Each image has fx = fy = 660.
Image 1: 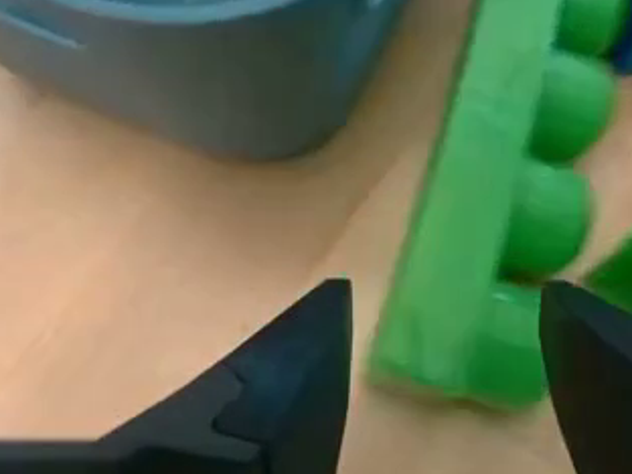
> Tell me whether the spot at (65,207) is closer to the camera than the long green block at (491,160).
no
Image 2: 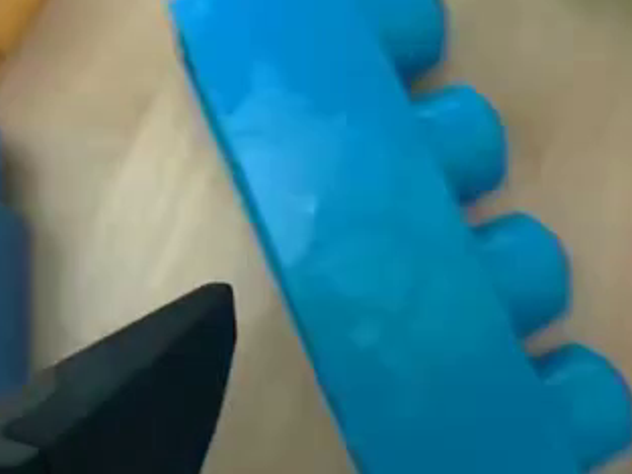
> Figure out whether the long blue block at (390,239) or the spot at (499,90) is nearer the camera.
the long blue block at (390,239)
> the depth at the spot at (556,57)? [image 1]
~146 millimetres
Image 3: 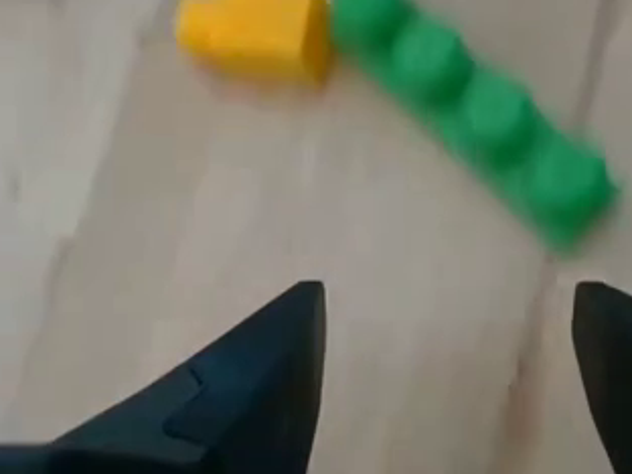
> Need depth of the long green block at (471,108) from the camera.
~218 millimetres
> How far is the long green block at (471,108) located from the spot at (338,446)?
~132 millimetres
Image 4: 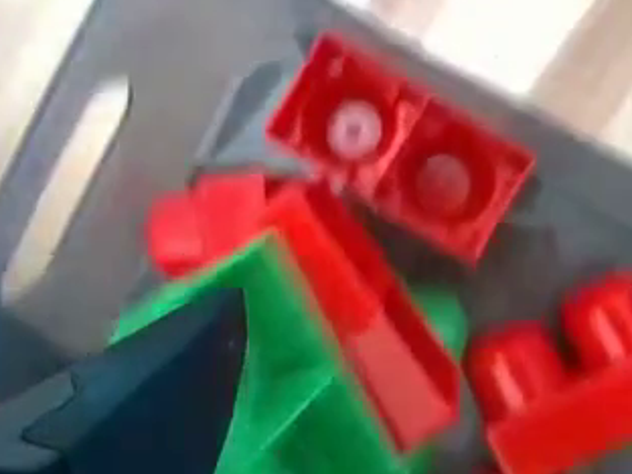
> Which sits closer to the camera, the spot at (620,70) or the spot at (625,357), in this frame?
the spot at (625,357)
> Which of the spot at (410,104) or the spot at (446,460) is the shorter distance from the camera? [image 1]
the spot at (446,460)
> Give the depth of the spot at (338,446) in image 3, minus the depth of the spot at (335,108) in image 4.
82 millimetres
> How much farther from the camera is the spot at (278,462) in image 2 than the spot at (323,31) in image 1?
29 millimetres
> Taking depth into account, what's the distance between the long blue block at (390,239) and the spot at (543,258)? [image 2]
~33 millimetres
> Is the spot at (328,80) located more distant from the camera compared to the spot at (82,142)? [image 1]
no
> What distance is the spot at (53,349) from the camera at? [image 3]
~283 millimetres
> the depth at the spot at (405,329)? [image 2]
~125 millimetres
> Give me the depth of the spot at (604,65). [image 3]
~241 millimetres
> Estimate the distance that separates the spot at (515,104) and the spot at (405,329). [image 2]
~77 millimetres
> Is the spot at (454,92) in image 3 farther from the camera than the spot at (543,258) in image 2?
yes
